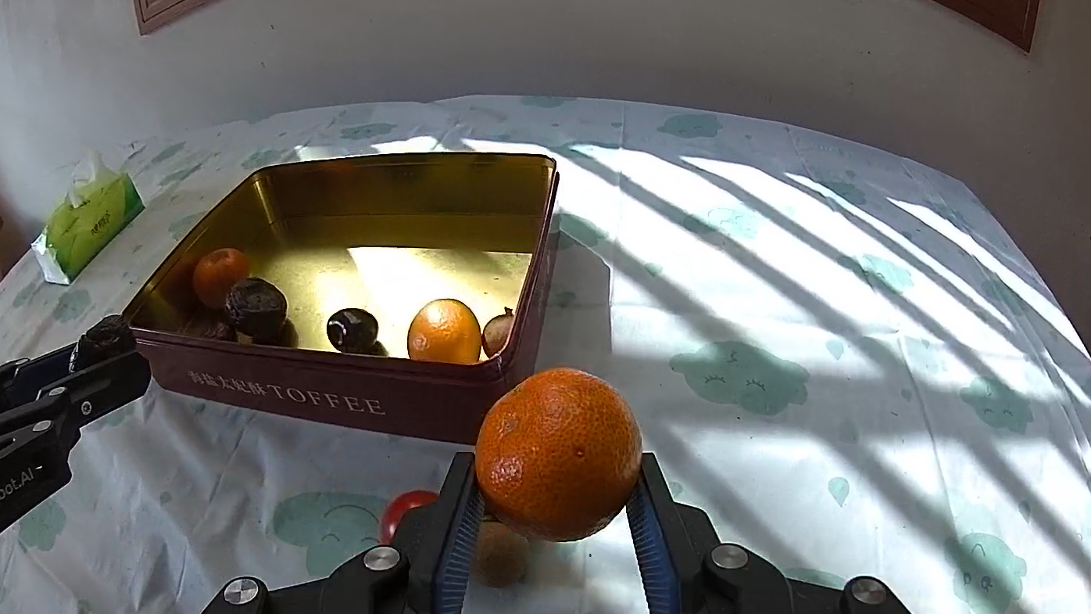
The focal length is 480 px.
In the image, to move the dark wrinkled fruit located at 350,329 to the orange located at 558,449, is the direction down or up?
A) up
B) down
B
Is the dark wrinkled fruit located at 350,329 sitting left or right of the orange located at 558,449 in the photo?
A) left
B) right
A
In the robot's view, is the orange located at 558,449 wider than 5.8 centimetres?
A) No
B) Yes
A
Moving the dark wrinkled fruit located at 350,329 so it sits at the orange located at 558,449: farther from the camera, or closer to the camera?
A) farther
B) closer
B
